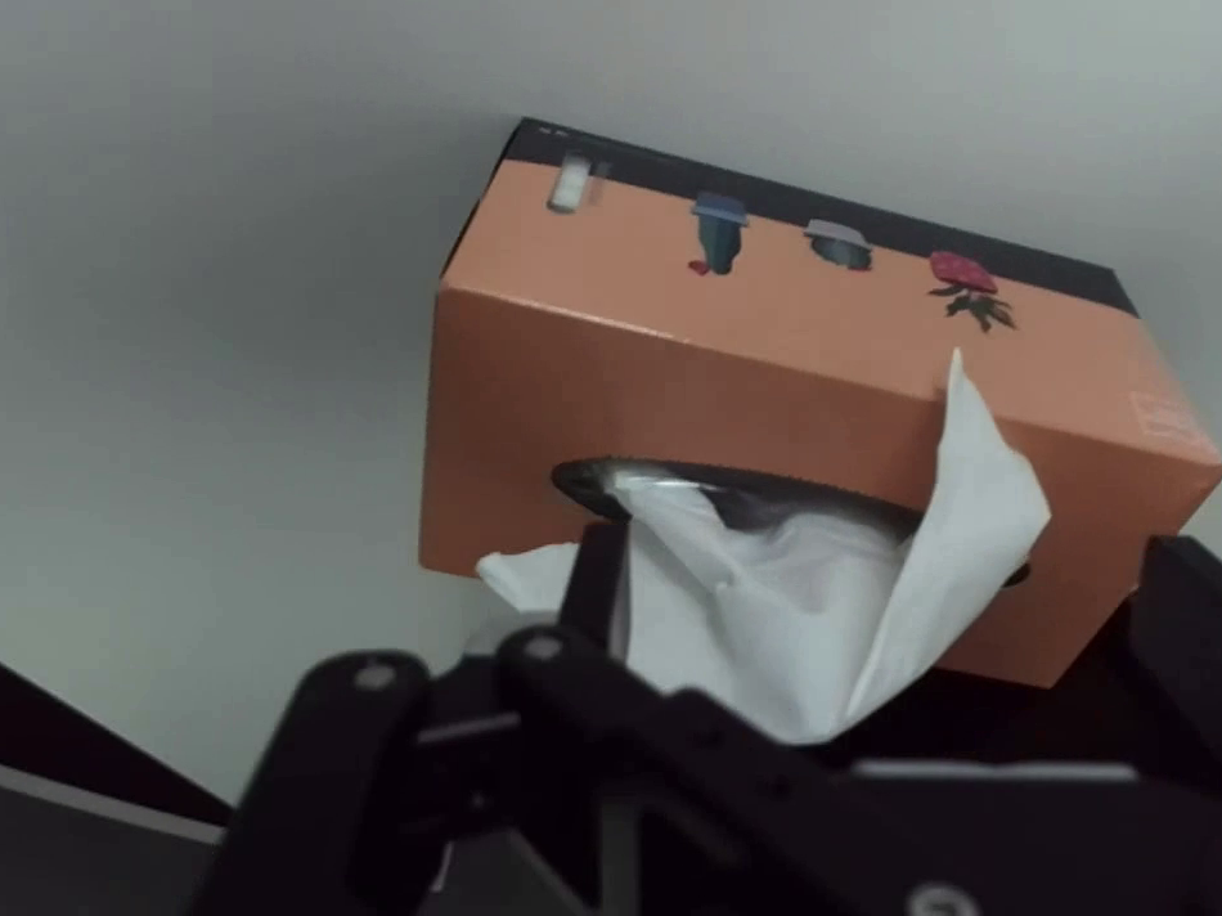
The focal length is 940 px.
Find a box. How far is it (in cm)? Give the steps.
Position in the image: (702, 315)
Endpoints: (434, 335), (1215, 485)
Size in the image = sqrt((1215 - 434)**2 + (485 - 335)**2) = 795 px
Physical size ~ 23.4 cm
Depth = focal length * physical size / size in the image = 940 * 23.4 / 795 = 27.7 cm
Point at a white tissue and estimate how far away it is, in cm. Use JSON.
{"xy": [794, 618], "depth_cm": 22.5}
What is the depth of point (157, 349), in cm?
41.4
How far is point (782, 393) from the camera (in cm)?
26.8
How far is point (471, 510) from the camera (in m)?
0.30
